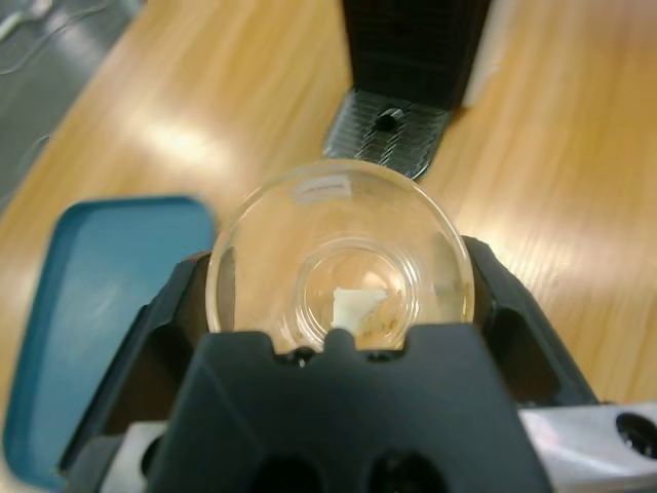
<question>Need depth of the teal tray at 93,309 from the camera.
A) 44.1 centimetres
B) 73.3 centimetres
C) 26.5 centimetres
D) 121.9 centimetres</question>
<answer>C)</answer>
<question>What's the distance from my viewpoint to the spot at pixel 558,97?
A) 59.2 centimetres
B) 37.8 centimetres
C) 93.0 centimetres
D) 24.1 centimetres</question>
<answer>D)</answer>
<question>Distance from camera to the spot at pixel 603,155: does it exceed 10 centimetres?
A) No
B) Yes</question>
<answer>B)</answer>
